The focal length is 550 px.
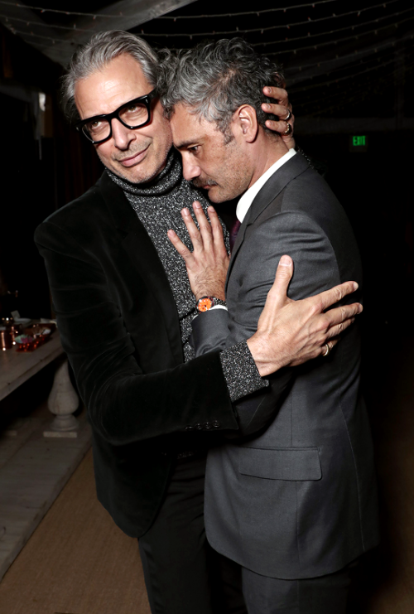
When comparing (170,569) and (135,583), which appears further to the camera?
(135,583)

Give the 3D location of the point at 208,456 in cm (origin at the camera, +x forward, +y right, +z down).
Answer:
(151, 0, 41)

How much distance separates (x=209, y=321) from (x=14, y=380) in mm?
1852

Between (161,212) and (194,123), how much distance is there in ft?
1.12

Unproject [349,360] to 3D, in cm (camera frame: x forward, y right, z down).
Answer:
(134, 35, 13)

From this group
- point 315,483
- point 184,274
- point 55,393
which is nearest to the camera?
point 315,483

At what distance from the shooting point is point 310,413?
1.27 metres

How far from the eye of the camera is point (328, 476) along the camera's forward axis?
1.29 metres

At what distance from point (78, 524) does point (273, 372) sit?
230 cm

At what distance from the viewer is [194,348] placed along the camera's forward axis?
135 cm

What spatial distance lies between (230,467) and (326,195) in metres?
0.72

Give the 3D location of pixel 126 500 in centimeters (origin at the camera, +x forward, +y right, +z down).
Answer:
(159, -23, 56)

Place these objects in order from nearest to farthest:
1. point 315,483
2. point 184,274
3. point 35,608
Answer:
point 315,483
point 184,274
point 35,608

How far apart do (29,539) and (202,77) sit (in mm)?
2538

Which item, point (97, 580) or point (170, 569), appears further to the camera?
point (97, 580)

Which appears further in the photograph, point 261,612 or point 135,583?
point 135,583

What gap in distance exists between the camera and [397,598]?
2420mm

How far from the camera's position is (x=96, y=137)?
1.52 m

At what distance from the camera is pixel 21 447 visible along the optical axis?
3.88 meters

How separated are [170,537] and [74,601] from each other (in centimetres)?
109

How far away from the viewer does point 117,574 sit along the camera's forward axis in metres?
2.60

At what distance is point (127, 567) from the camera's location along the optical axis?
2658mm

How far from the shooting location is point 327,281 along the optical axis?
3.90 feet
